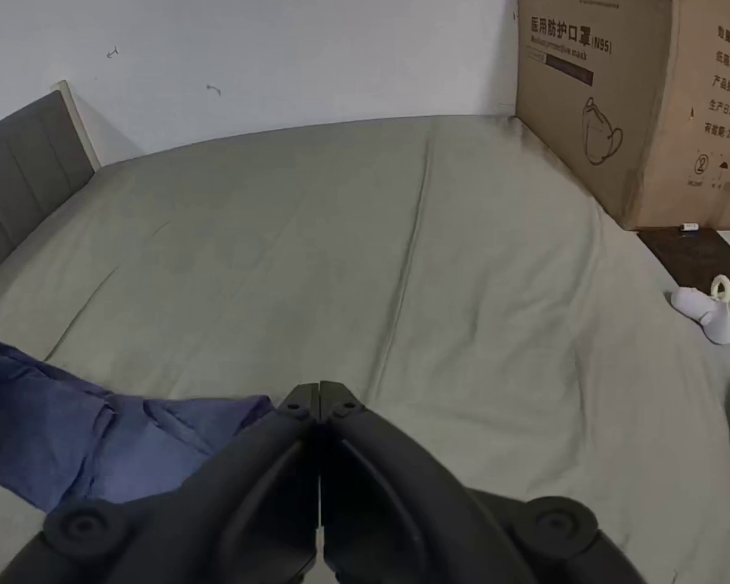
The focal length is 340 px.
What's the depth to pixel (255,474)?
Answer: The camera is 0.067 meters from pixel (255,474).
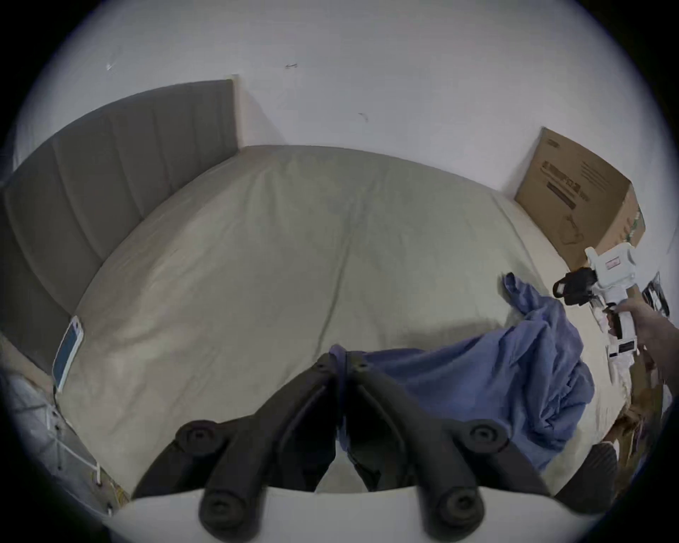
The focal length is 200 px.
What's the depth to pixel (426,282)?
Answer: The camera is 0.296 meters from pixel (426,282).
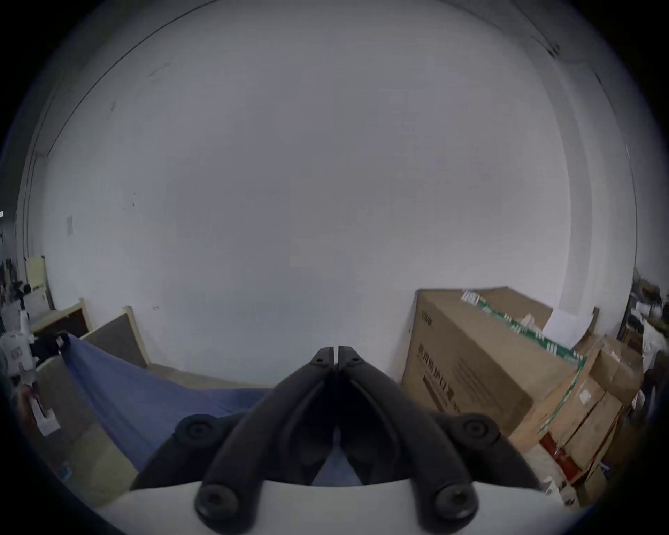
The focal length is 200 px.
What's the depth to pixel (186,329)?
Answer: The camera is 0.770 meters from pixel (186,329).
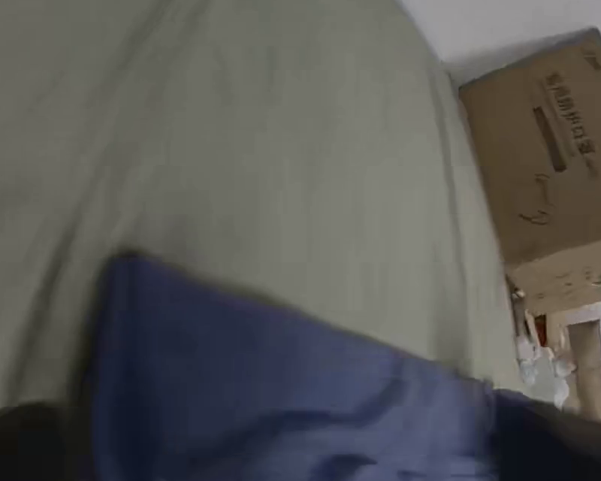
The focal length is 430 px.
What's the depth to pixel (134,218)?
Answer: The camera is 0.173 meters from pixel (134,218).
